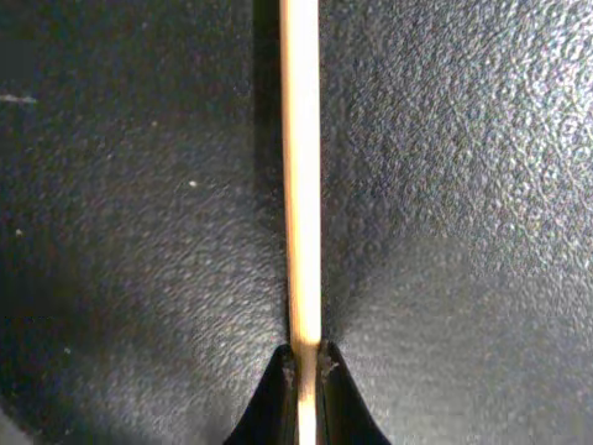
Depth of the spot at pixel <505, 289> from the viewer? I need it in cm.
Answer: The spot at pixel <505, 289> sits about 9 cm away.
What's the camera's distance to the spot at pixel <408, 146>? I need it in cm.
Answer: I'd estimate 8 cm.
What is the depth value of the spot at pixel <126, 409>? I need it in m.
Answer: Around 0.12 m.
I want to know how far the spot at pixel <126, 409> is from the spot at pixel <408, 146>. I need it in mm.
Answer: Around 107 mm.
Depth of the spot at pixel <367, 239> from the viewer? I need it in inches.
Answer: About 4 in from the camera.
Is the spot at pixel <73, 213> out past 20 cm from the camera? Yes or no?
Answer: No.
